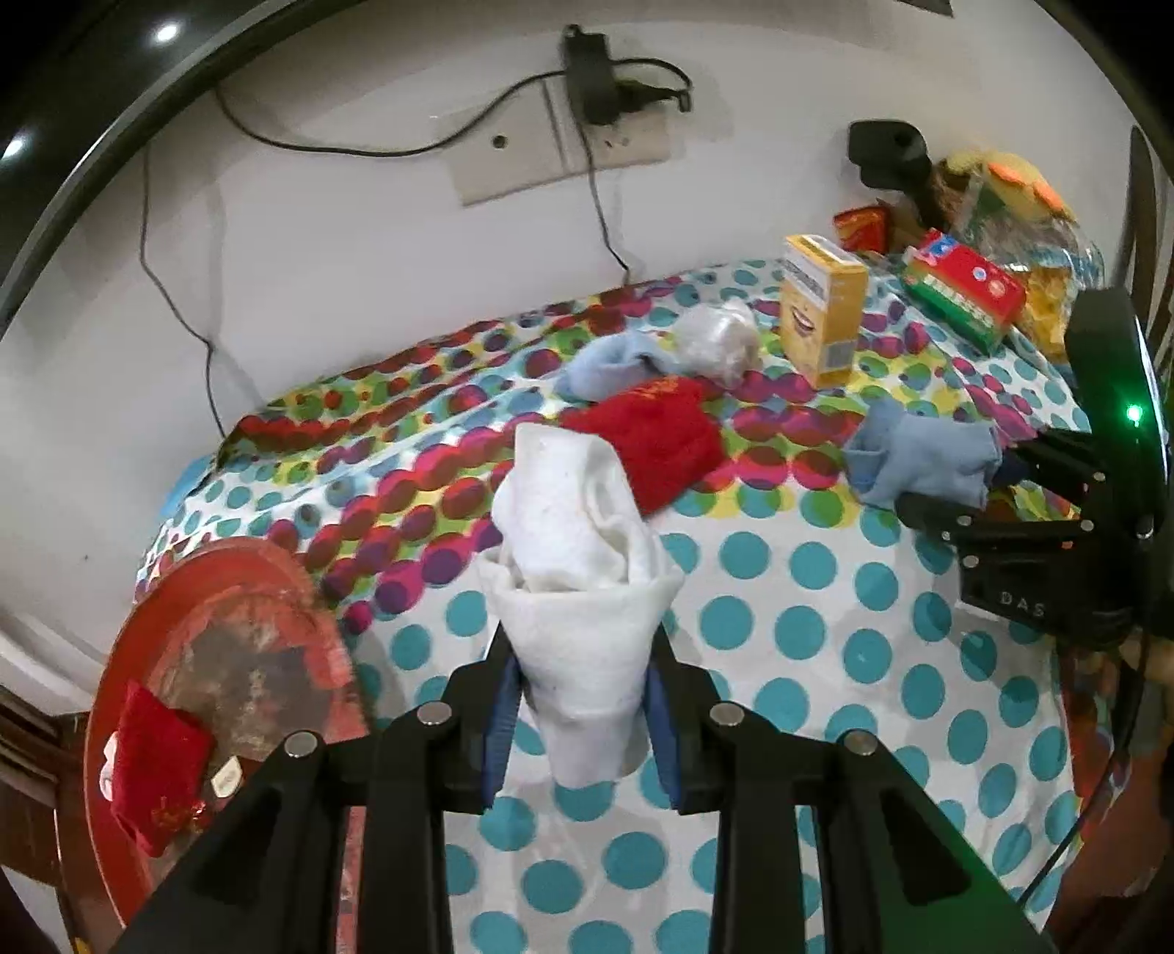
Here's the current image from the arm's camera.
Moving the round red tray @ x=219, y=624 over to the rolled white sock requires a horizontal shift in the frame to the right.
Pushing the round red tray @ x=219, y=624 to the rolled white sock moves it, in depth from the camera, closer
